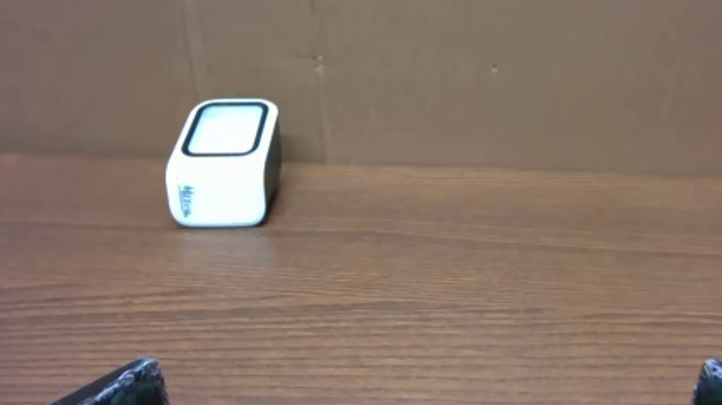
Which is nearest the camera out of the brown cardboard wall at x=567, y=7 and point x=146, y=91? The brown cardboard wall at x=567, y=7 is nearer.
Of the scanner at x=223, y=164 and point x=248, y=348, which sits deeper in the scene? the scanner at x=223, y=164
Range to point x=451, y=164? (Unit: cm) Around 62.2 centimeters.
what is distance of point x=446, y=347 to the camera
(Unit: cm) About 36.1 centimeters from the camera.
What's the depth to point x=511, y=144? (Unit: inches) The camera is 23.5 inches from point x=511, y=144.
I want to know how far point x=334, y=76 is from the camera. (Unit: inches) I'd say 23.8 inches.
